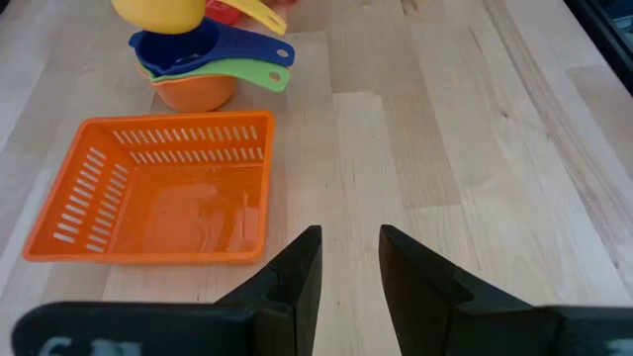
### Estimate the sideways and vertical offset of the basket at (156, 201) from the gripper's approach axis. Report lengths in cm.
15.0 centimetres to the left / 5.4 centimetres down.

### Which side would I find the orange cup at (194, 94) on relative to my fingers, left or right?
Left.

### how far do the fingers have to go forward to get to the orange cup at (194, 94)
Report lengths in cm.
Roughly 20.4 centimetres.

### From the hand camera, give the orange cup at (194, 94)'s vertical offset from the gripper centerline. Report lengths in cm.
3.1 centimetres up.

